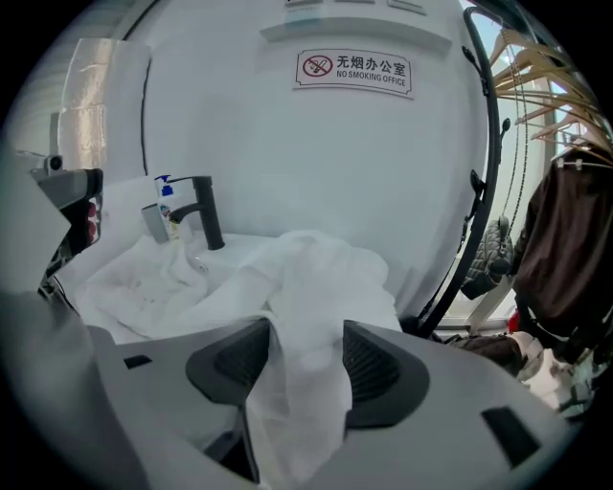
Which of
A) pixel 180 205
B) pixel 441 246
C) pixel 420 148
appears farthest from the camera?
pixel 180 205

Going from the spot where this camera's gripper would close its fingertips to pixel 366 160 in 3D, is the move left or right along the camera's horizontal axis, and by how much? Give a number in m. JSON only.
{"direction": "right", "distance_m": 0.129}

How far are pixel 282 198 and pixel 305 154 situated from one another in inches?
4.63

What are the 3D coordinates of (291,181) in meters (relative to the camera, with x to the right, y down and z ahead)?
(-0.038, -0.157, 0.322)

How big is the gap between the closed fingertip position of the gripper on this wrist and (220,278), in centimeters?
28.9

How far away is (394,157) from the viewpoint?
24.5 centimetres

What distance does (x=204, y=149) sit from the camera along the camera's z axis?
31.8 cm

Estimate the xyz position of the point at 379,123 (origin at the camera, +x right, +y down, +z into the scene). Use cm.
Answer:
(14.6, -25.3, 22.2)

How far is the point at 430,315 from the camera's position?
0.289 m

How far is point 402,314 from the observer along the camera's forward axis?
0.395m

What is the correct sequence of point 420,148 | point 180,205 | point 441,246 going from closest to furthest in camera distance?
point 420,148 < point 441,246 < point 180,205

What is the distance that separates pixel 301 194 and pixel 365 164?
0.159 m

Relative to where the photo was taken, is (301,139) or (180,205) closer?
(301,139)

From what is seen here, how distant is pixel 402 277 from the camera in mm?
350

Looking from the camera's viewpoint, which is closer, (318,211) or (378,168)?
(378,168)

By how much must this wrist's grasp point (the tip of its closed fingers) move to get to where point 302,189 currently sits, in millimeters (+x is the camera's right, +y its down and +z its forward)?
(-7, -189, 219)

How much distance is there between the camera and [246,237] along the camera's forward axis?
381 mm

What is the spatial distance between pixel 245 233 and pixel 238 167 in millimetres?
187

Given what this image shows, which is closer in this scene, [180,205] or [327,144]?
[327,144]

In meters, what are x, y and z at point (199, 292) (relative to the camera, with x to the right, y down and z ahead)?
(-0.263, 0.108, 0.295)

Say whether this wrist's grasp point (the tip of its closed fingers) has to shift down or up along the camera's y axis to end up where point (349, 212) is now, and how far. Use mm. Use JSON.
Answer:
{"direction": "up", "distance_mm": 134}

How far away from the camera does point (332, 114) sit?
235mm

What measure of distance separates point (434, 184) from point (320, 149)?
259mm

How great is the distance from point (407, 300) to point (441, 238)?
0.209 metres

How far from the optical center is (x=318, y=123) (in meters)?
0.251

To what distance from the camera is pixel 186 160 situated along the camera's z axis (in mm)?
341

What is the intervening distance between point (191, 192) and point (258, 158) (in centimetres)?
26.3
